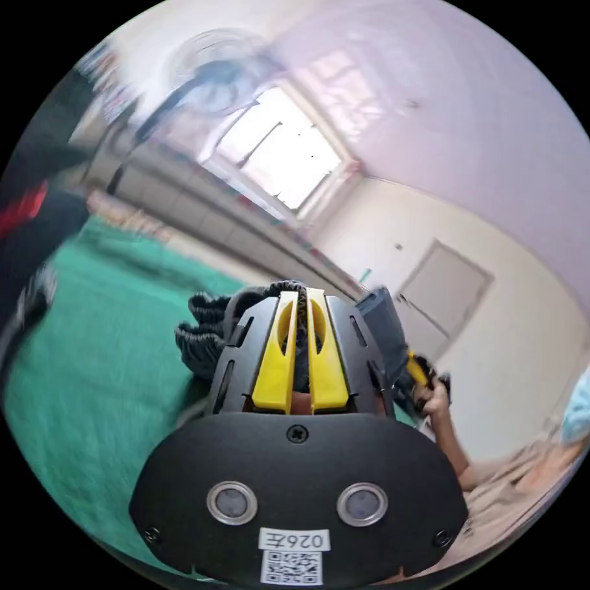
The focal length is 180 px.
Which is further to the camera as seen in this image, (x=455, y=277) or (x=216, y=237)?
(x=455, y=277)

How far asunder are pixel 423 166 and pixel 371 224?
1.519 meters

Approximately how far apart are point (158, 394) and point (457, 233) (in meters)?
3.670

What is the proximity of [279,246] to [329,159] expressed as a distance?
10.461 ft

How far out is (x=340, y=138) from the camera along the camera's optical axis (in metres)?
2.897

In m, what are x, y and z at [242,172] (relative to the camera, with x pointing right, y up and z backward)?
(-0.898, 2.062, -2.644)

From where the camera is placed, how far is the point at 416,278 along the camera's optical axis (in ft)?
8.253

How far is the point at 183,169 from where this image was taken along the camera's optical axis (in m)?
0.809

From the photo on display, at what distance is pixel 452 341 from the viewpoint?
1.941 metres

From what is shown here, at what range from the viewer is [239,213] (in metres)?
1.153

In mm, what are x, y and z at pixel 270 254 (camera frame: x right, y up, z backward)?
(-203, 335, -1472)

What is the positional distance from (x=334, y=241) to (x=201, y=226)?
10.058 feet

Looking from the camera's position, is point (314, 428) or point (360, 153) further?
point (360, 153)

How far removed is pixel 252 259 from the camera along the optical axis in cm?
142.7

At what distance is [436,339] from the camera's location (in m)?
2.102

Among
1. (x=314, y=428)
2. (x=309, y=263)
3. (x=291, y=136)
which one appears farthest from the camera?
(x=291, y=136)

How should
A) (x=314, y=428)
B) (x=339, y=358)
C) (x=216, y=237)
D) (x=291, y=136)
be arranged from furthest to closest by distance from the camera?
(x=291, y=136)
(x=216, y=237)
(x=339, y=358)
(x=314, y=428)

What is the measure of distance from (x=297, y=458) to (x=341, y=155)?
4.578m

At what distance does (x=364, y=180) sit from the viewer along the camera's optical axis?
12.024ft

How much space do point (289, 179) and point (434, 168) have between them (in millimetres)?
2654

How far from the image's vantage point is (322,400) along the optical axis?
62mm

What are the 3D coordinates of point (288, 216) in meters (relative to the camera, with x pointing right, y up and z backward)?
(-0.140, 1.596, -3.533)

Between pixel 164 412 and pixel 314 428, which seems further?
pixel 164 412
